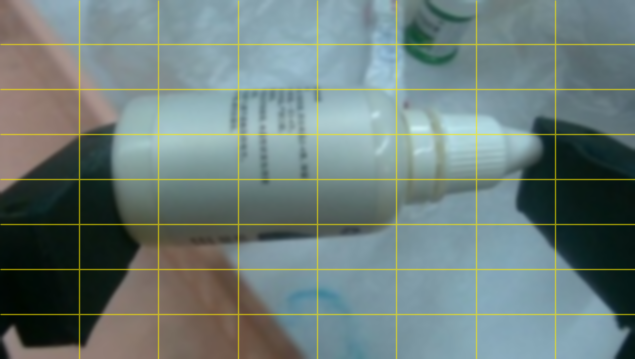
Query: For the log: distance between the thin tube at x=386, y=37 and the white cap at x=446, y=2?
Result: Approximately 4.2 cm.
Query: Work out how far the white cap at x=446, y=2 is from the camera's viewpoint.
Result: Approximately 24.0 cm.
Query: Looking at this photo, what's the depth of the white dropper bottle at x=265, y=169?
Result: Approximately 6.7 cm.
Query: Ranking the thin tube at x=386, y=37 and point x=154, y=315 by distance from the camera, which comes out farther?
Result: The thin tube at x=386, y=37.
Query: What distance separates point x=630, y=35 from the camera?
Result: Approximately 30.5 cm.
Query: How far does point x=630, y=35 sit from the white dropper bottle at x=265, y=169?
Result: Approximately 35.5 cm.
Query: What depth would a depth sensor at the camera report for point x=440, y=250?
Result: Approximately 22.0 cm.
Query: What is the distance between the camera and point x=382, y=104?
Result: Approximately 7.3 cm.
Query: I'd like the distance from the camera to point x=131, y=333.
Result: Approximately 18.1 cm.
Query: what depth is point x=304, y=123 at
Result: Approximately 6.9 cm.
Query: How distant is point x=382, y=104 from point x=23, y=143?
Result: Approximately 21.1 cm.
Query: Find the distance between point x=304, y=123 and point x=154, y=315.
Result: Approximately 15.2 cm.
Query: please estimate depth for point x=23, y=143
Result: Approximately 21.0 cm.
